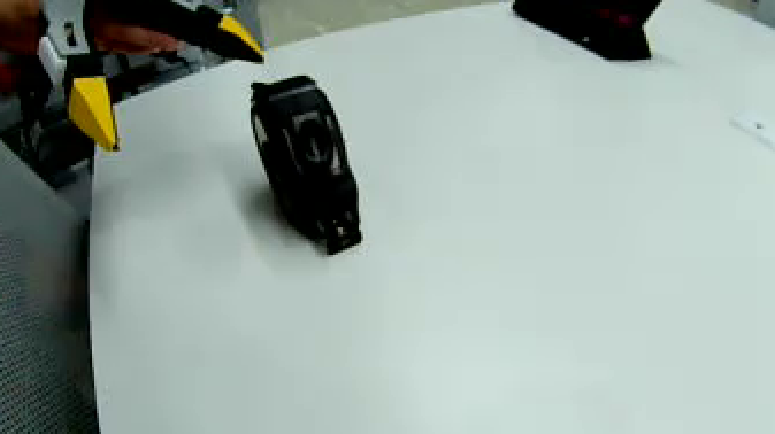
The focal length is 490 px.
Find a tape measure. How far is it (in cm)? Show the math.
Location: (307, 159)
Edge pixels: (280, 82), (337, 252)
Apparent size = √((337 - 280)² + (252 - 82)²) = 179 px
True size ≈ 10.8 cm
Depth = focal length × true size / apparent size = 490 × 10.8 / 179 = 29.6 cm
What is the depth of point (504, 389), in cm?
21.8
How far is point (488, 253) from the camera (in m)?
0.29
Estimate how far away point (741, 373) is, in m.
0.21
